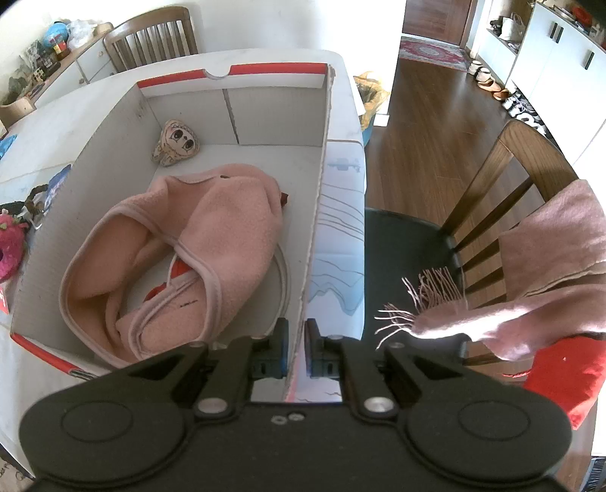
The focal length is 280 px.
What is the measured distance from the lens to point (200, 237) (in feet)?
0.664

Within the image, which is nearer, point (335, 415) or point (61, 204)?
point (335, 415)

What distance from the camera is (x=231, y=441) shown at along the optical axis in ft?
0.149

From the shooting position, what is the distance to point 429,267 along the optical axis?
569 mm

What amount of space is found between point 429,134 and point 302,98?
140.5cm

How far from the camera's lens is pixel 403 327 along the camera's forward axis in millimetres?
521

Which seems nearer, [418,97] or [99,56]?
[99,56]

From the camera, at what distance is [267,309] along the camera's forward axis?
9.28 inches

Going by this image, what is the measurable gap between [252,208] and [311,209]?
0.077 meters

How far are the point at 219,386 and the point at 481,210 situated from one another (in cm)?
137.8

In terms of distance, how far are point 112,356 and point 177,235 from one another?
11.1 cm

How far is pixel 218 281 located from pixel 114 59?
1.393 meters

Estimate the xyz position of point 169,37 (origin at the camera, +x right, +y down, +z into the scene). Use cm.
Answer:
(-54.5, -94.1, 82.4)

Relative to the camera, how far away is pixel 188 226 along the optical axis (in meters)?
0.211

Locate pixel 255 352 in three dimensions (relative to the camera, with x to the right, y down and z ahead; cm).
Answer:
(-1.5, 3.2, 9.3)

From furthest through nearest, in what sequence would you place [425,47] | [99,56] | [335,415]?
1. [425,47]
2. [99,56]
3. [335,415]

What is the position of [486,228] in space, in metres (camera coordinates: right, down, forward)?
(0.382, -0.062, 0.477)

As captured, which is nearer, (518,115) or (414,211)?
(414,211)

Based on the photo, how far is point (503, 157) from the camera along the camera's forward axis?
377 millimetres

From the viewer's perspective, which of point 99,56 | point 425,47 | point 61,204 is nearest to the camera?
point 61,204

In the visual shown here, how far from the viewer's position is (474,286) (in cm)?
52.0

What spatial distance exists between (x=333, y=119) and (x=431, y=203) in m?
0.981

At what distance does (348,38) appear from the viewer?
90.9 centimetres
